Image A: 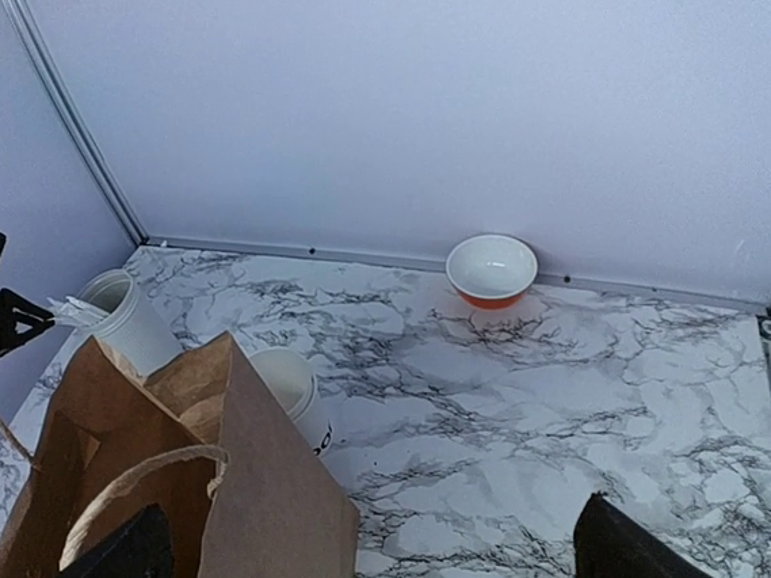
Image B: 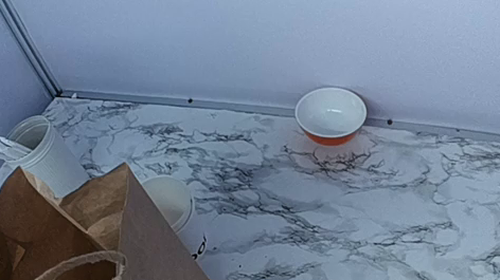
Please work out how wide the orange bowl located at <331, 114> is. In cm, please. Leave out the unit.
11.9
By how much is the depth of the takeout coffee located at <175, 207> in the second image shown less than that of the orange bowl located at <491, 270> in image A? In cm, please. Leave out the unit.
17.5
